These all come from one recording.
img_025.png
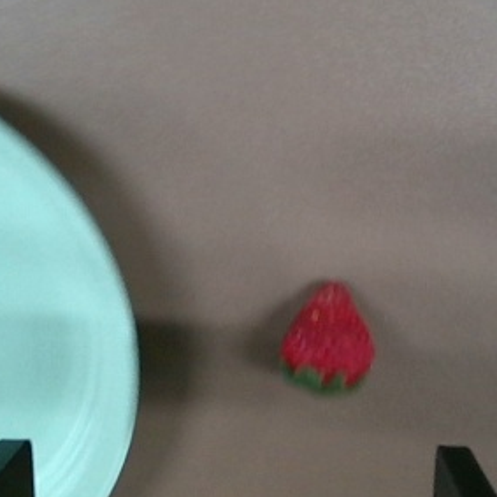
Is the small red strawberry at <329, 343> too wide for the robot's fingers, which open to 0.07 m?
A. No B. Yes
A
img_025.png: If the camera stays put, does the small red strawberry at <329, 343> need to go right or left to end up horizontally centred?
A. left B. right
A
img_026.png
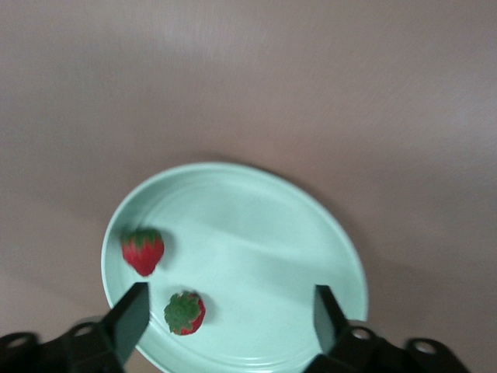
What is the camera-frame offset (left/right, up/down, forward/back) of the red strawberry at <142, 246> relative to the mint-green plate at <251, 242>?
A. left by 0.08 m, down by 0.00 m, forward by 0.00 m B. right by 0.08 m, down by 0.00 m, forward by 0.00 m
A
